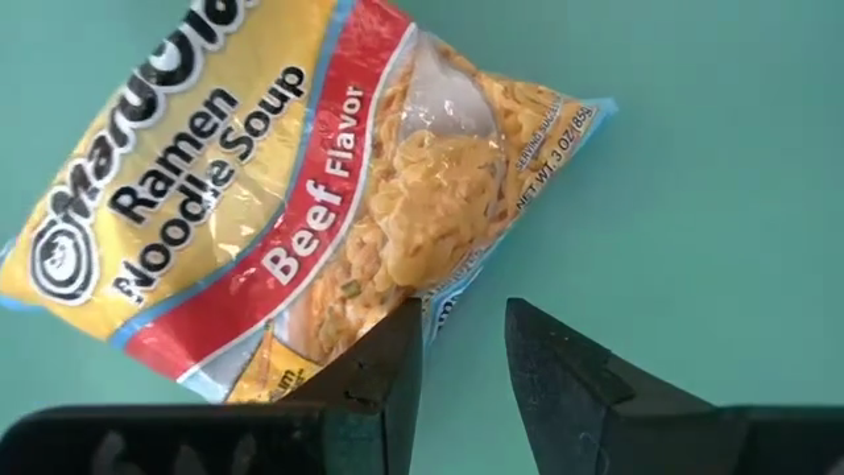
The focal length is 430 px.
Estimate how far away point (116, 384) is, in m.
0.155
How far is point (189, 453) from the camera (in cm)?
3.6
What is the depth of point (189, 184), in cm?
10.6
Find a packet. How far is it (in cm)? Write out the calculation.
Pixel: (306, 170)
Opposite edges: (152, 368), (419, 32)
Apparent size = √((419 − 152)² + (368 − 32)²) = 429 px
Real size ≈ 10.9 cm
Depth = focal length × real size / apparent size = 430 × 10.9 / 429 = 10.9 cm
